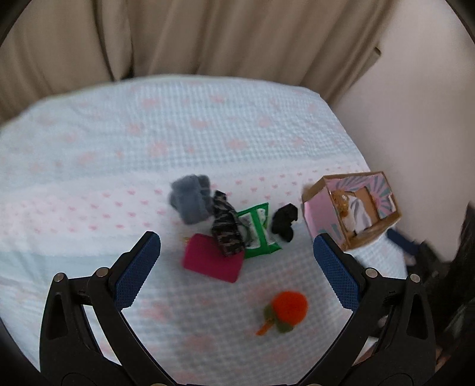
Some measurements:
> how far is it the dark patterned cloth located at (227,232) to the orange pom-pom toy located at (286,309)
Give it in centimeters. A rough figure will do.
Approx. 19 cm.
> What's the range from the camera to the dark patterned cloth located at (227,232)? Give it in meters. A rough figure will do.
Approx. 0.30 m.
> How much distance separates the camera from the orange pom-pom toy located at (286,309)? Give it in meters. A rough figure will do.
Approx. 0.28 m.
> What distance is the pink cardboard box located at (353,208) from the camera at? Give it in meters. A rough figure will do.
Approx. 0.46 m.
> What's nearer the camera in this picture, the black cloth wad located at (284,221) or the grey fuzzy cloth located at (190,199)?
The grey fuzzy cloth.
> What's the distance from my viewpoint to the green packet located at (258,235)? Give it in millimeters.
Approx. 334 mm.
